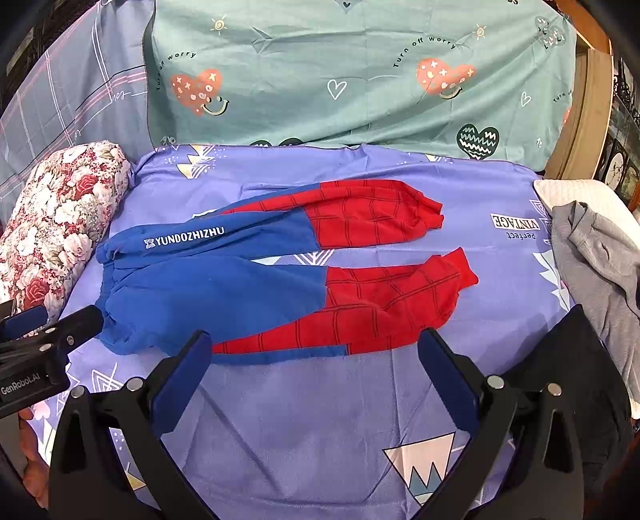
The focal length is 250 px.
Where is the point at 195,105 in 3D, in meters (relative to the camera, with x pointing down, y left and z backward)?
(-0.405, 0.313, -0.483)

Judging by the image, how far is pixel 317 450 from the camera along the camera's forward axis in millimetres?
212

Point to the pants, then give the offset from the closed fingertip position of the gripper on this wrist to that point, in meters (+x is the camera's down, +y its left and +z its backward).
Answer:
(260, 288), offset (0.000, 0.079, -0.206)

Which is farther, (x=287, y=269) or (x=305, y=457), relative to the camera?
(x=287, y=269)

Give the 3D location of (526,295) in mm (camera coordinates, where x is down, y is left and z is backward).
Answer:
(61, -379, -323)

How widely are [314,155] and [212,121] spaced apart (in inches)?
11.55

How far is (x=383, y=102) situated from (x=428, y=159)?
18.0 centimetres

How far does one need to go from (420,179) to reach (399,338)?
0.35 meters

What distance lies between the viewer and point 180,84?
0.42 meters

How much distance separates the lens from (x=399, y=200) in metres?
0.42

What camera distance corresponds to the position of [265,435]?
0.22 meters

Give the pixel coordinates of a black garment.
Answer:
[580,360]

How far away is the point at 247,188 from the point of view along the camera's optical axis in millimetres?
478

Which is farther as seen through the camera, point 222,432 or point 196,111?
point 196,111

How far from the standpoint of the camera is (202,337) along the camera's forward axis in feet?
0.33

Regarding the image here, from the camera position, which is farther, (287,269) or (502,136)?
(502,136)

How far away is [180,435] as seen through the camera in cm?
21.3

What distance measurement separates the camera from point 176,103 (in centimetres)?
47.8

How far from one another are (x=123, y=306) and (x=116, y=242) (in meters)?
0.12
